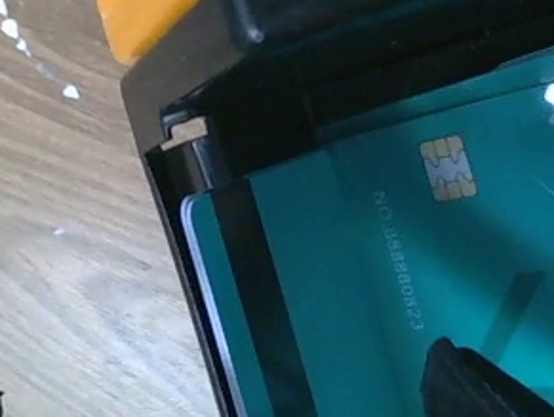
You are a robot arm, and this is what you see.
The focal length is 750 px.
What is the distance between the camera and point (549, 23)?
Maybe 12.5 cm.
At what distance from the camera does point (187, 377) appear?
Approximately 17.7 cm.
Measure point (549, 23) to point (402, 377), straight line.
6.7 cm
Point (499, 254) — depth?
Looks like 12.8 cm.
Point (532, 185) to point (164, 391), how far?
Around 9.9 cm, point to point.
